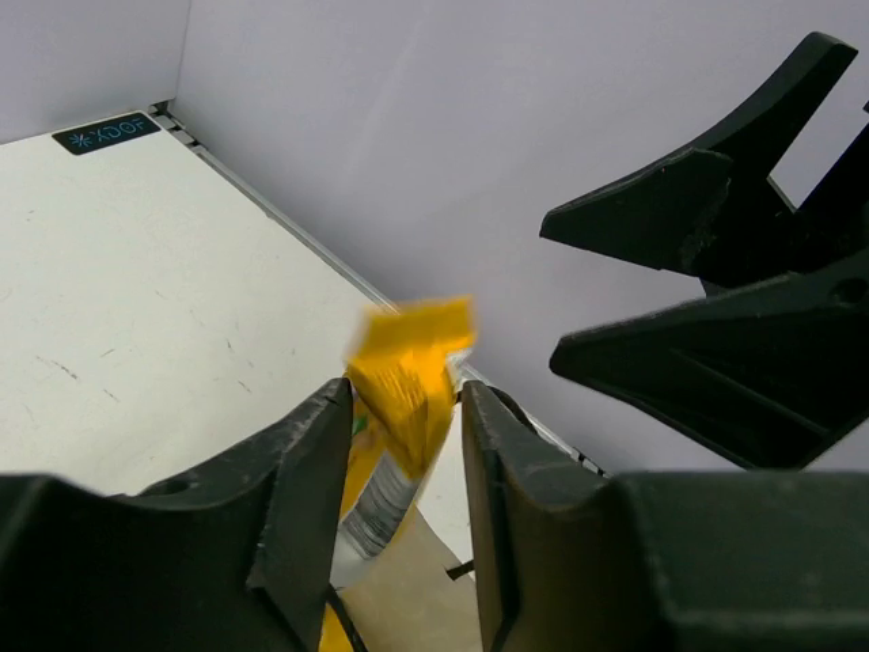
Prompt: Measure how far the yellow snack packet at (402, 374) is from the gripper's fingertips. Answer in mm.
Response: 7 mm

